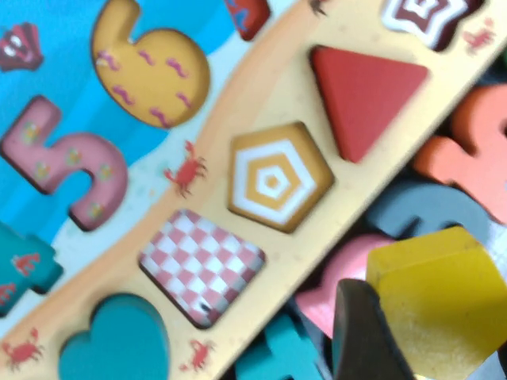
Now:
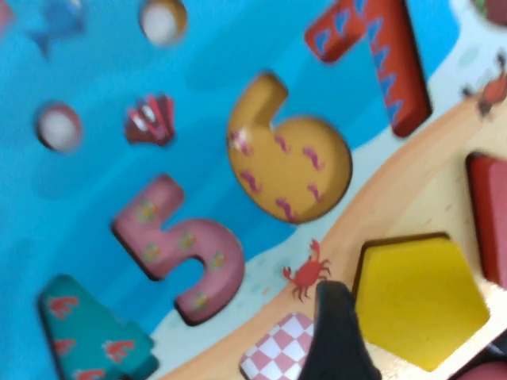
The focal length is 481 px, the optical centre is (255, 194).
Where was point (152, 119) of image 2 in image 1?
[20, 46]
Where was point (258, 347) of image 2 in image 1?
[154, 245]
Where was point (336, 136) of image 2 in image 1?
[192, 44]
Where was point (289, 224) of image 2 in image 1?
[162, 129]
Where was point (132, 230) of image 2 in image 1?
[19, 151]
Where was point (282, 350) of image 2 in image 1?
[176, 245]
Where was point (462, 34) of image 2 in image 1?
out of view
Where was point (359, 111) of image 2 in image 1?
[208, 19]
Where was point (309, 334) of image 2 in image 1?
[199, 228]
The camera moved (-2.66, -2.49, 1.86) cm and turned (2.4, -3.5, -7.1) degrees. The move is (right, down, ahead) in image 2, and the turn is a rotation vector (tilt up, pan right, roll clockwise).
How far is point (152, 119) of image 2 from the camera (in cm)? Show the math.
Match in image 1: (20, 46)
Lens distortion: small
Corrected for the turn = (20, 46) rotated by (-2.4, 3.5, 7.1) degrees = (76, 46)
Disparity in x = 76 − 152 = -76 px
Pixels from centre = 76 − 255 = -179 px
Depth = (focal length × move right − pixels from centre × move ahead) / disparity = (481 × (-2.66) − (-179) × 1.86) / (-76) = (-1279.46 − (-332.94)) / (-76) = -946.52 / (-76) = 12.5 cm
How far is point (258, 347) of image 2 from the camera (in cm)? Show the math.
Match in image 1: (154, 245)
Lens distortion: small
Corrected for the turn = (154, 245) rotated by (-2.4, 3.5, 7.1) degrees = (177, 254)
Disparity in y = 254 − 347 = -93 px
Pixels from centre = 254 − 194 = 60 px
Depth = (focal length × move down − pixels from centre × move ahead) / disparity = (481 × (-2.49) − 60 × 1.86) / (-93) = (-1197.69 − 111.6) / (-93) = -1309.29 / (-93) = 14.1 cm
